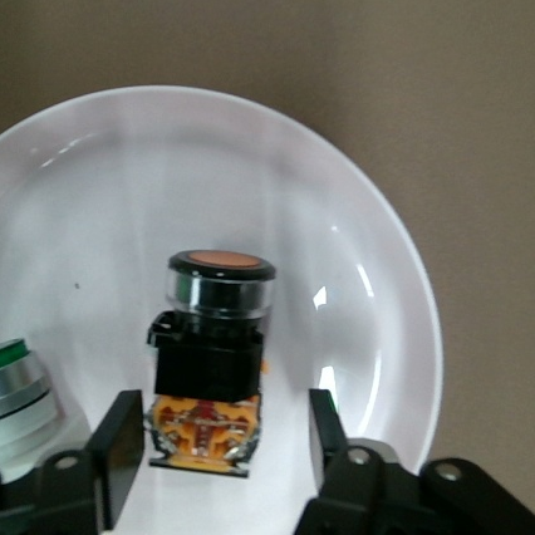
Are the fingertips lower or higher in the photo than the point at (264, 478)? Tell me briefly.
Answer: In the photo, the fingertips appear higher than the point at (264, 478).
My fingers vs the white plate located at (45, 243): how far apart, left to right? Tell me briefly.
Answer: Probably 64 mm to the left.
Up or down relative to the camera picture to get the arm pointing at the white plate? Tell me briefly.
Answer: It's up.
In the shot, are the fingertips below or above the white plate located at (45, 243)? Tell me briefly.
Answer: The fingertips appear below the white plate located at (45, 243) in the shot.
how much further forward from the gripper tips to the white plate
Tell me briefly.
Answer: 15 mm from the fingertips.
